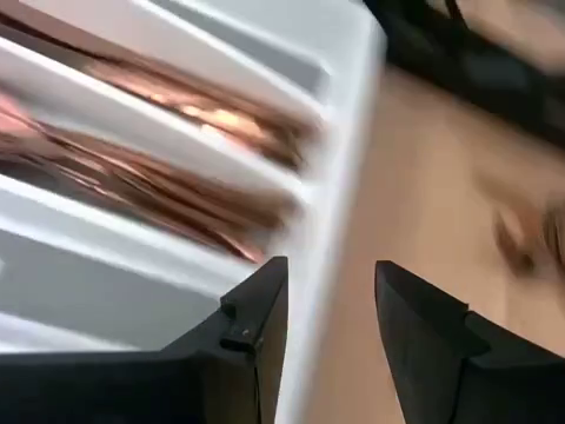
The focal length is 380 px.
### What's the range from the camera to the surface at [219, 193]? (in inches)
around 8.5 inches

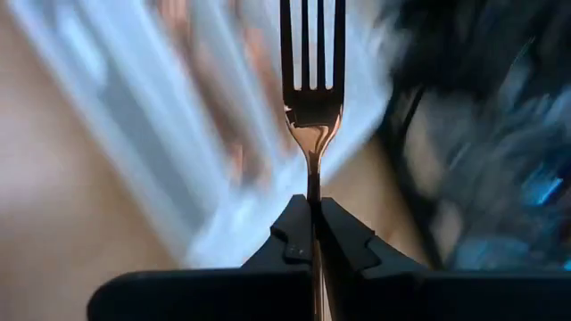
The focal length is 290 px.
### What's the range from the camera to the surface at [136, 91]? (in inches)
around 7.7 inches

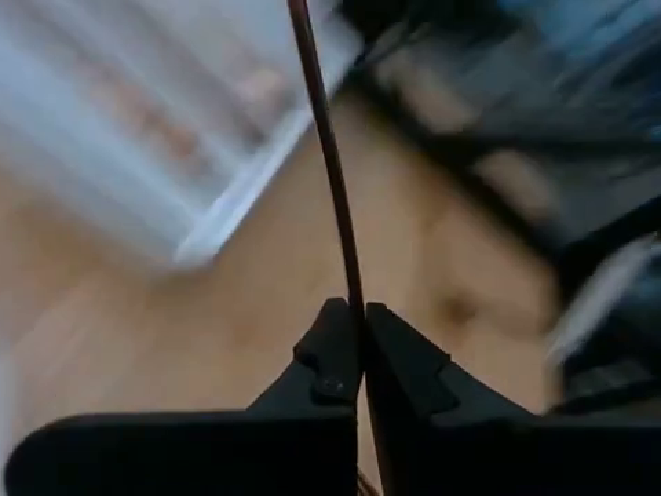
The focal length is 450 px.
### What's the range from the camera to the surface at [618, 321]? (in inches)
around 21.6 inches

